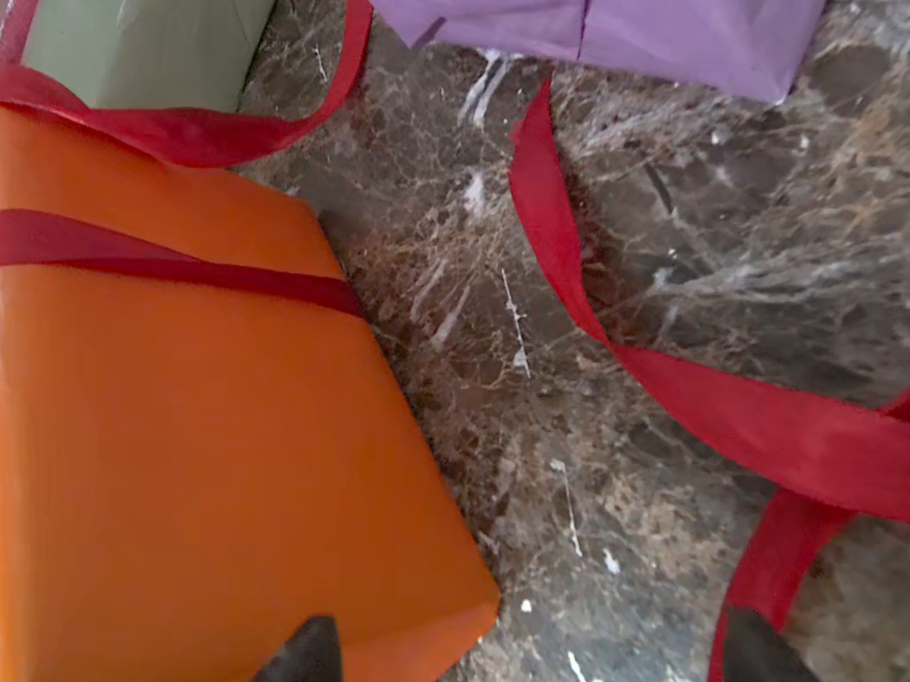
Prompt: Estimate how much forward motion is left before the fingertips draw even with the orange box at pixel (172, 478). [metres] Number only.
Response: 0.029

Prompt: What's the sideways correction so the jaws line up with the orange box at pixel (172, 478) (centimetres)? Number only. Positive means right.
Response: -7.4

